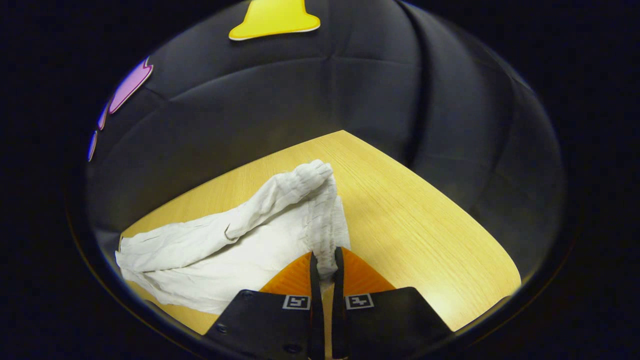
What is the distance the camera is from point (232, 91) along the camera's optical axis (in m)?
0.199

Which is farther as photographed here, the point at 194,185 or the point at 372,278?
the point at 194,185

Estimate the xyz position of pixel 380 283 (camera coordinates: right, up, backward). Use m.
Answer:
(0.036, -0.068, -0.075)

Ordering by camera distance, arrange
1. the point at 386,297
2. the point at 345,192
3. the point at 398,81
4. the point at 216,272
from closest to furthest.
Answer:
the point at 386,297, the point at 216,272, the point at 345,192, the point at 398,81

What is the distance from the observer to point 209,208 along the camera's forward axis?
24.7 centimetres

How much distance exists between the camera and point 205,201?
0.266 meters

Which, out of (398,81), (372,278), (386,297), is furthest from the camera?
(398,81)

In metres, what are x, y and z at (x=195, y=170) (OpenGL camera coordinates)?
(-0.288, 0.035, -0.284)

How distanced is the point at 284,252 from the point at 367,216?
0.107 m

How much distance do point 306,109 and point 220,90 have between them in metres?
0.179

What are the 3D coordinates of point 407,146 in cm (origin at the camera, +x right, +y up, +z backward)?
(25.2, 12.4, -40.9)

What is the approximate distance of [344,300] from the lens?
6.0 cm

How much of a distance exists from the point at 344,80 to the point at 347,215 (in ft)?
0.971

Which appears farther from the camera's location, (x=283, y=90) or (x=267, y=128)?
(x=267, y=128)

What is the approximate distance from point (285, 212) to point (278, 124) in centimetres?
22.0

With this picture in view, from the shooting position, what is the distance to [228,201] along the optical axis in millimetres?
256

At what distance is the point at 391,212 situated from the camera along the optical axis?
0.593 ft

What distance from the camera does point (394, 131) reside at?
39.6cm

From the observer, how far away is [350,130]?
0.402 metres

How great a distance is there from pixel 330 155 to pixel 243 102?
20.8 centimetres

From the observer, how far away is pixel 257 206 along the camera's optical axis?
16.5cm

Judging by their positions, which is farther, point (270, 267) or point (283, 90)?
point (283, 90)

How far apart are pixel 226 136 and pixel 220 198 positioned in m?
0.140
